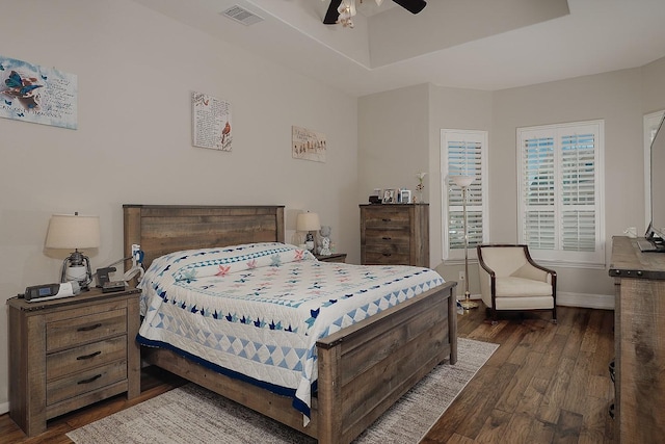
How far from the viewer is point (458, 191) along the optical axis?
5.39 m

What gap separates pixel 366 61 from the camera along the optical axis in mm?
4621

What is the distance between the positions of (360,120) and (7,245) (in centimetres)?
437

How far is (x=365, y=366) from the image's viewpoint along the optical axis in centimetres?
217

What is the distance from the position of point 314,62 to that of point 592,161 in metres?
3.56

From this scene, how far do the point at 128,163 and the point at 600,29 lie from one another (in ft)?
14.0

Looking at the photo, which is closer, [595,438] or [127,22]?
[595,438]

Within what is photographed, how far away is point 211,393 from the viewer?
2756mm

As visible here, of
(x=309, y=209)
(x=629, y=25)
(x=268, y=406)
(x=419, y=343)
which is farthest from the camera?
(x=309, y=209)

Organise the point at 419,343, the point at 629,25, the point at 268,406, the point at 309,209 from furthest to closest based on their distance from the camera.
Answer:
1. the point at 309,209
2. the point at 629,25
3. the point at 419,343
4. the point at 268,406

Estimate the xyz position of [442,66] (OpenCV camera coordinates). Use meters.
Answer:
(1.25, -1.78, 4.58)

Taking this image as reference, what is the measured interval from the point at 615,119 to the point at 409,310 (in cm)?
398

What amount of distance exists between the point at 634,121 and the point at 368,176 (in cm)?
320

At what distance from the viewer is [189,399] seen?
2.67 metres

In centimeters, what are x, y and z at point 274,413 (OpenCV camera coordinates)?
(-31, 102, 213)

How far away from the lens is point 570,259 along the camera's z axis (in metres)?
5.03

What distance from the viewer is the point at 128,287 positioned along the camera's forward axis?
110 inches

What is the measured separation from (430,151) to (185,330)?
12.3ft

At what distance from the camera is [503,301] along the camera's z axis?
4.36m

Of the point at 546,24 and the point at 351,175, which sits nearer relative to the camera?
the point at 546,24

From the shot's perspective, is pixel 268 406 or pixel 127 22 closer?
pixel 268 406

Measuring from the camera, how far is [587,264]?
4.94m

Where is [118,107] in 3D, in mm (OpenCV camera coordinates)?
(-1650, -883, 3102)
